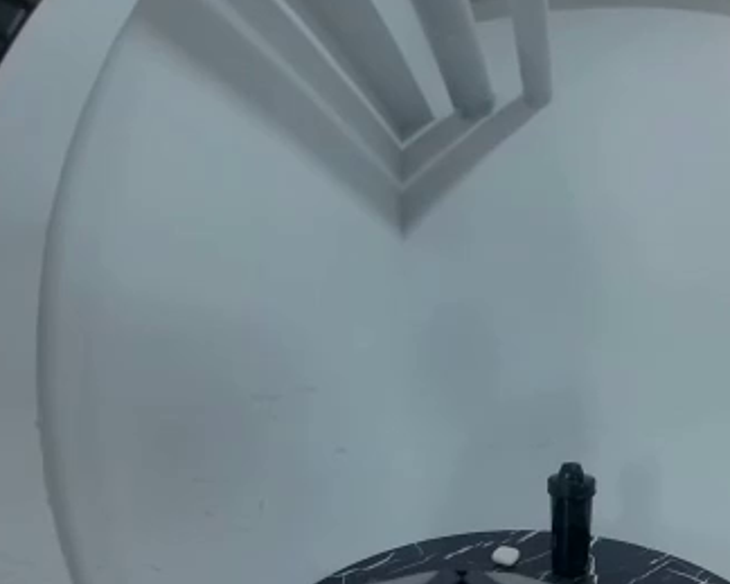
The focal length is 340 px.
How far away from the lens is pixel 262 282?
606mm

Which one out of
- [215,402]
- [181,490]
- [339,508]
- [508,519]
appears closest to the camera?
[181,490]

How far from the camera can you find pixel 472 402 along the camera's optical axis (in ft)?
3.01

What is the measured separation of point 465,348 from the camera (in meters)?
0.96

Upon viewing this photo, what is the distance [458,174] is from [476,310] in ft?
1.46

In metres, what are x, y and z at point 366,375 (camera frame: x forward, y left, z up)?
(0.830, 0.001, -0.200)

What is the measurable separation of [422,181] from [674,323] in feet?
2.88

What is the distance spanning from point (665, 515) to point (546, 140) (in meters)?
1.19

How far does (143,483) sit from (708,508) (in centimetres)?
126.4

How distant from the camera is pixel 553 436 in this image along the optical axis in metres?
0.78

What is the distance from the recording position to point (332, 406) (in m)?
0.70

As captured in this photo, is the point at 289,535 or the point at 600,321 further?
the point at 600,321

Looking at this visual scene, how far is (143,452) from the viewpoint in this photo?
36.6 cm

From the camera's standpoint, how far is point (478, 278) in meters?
0.99

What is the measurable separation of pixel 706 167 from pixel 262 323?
1224 mm

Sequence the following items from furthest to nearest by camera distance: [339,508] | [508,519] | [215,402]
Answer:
[508,519] → [339,508] → [215,402]

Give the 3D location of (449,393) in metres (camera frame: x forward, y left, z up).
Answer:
(0.955, -0.244, -0.293)

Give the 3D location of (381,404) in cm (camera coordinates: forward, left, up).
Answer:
(86.3, -3.7, -28.9)

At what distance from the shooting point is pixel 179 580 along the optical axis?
0.33m

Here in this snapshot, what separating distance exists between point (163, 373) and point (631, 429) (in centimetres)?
103.0

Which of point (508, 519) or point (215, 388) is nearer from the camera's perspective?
point (215, 388)

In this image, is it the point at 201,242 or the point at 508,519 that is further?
the point at 508,519

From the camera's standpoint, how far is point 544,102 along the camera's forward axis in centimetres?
100.9
